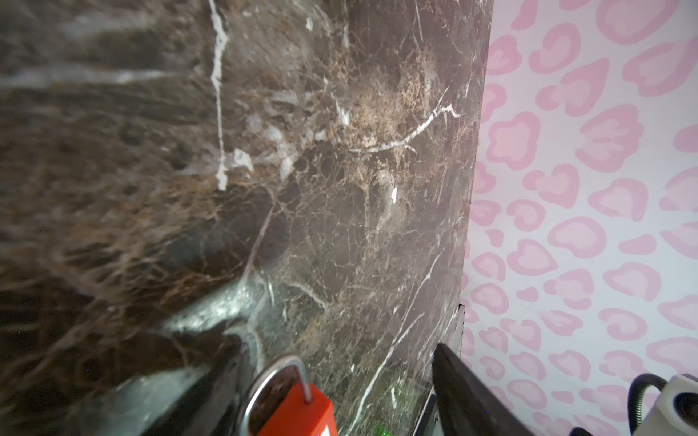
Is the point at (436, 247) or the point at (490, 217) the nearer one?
the point at (436, 247)

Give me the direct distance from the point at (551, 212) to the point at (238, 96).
53.5 centimetres

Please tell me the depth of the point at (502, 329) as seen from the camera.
54.6 centimetres

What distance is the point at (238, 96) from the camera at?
8.0 centimetres

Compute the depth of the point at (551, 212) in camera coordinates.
42.8 centimetres

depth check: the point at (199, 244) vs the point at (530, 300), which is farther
the point at (530, 300)

